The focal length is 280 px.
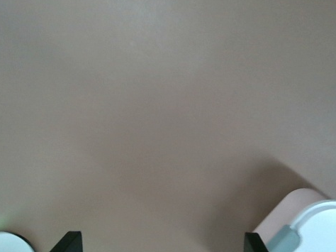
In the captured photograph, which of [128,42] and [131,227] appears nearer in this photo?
[128,42]

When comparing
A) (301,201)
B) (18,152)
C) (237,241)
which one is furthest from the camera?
(18,152)

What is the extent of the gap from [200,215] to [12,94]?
0.486m

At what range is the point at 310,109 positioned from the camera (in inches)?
21.10

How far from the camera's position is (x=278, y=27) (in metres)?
0.525

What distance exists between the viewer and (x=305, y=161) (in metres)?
0.550

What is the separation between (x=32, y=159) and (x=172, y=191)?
32.4 centimetres

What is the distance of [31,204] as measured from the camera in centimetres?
64.0

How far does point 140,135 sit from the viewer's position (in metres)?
0.586

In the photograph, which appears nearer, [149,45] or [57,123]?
[149,45]

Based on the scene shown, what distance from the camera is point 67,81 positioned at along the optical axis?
1.939 feet

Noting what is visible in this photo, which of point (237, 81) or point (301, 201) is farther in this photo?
point (237, 81)

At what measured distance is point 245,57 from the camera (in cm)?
54.0

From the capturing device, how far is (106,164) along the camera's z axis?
0.604 meters

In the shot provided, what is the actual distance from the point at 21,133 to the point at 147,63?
1.058 feet

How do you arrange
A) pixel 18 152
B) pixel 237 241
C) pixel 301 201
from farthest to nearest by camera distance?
1. pixel 18 152
2. pixel 237 241
3. pixel 301 201

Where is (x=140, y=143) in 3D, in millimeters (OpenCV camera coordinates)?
(-58, 38, 589)

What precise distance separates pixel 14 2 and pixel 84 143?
1.046 ft

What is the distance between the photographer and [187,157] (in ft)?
1.903

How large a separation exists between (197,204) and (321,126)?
30.5 centimetres

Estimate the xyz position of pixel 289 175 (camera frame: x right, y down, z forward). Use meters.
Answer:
(0.253, 0.102, 0.557)

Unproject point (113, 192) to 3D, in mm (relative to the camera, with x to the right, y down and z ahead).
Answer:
(-122, 149, 611)

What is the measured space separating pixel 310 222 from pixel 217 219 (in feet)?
0.716
